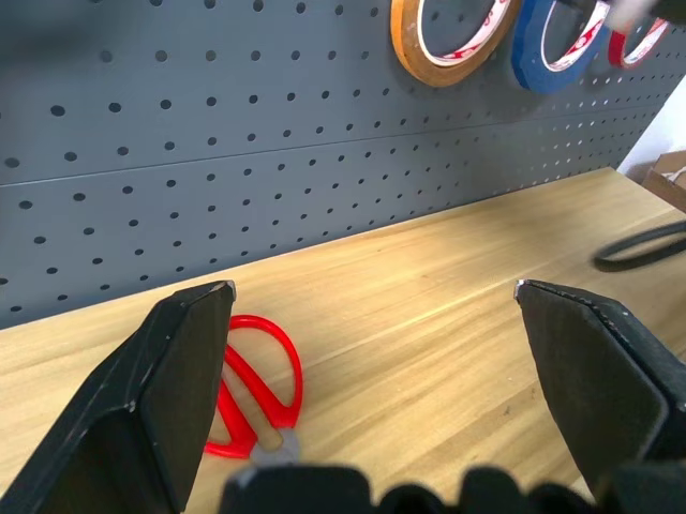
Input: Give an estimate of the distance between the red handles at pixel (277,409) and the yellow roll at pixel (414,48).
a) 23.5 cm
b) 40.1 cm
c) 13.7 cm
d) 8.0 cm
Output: a
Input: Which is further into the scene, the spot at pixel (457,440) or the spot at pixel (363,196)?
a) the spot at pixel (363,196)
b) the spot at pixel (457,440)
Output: a
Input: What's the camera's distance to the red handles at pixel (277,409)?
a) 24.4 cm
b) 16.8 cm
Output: a
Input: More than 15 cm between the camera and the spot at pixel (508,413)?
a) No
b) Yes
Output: b
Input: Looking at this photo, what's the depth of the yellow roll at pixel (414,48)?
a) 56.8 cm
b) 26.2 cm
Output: b
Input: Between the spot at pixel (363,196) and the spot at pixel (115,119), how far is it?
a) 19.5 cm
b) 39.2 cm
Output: a
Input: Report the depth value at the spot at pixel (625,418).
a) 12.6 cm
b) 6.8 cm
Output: b
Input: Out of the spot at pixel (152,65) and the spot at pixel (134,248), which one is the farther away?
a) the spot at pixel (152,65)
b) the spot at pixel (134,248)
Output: b
